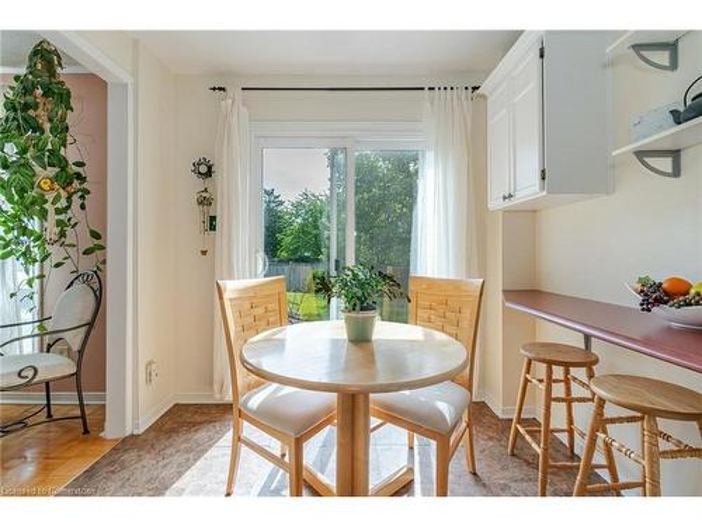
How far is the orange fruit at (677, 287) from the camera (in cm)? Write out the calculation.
Edge pixels: (662, 286), (692, 286)
Actual size ≈ 10.6 cm
Size in pixels = 692 − 662 = 30 px
Focal length ≈ 370 px
Distance from the camera = focal length × actual size ÷ size in pixels = 370 × 10.6 ÷ 30 = 130.7 cm
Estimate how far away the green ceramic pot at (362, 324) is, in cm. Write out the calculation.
Edge pixels: (343, 318), (376, 318)
Actual size ≈ 14.4 cm
Size in pixels = 376 − 343 = 33 px
Distance from the camera = focal length × actual size ÷ size in pixels = 370 × 14.4 ÷ 33 = 161.5 cm
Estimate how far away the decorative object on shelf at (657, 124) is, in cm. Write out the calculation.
Edge pixels: (629, 128), (679, 108)
Actual size ≈ 21.3 cm
Size in pixels = √((679 − 629)² + (128 − 108)²) = 54 px
Distance from the camera = focal length × actual size ÷ size in pixels = 370 × 21.3 ÷ 54 = 145.9 cm
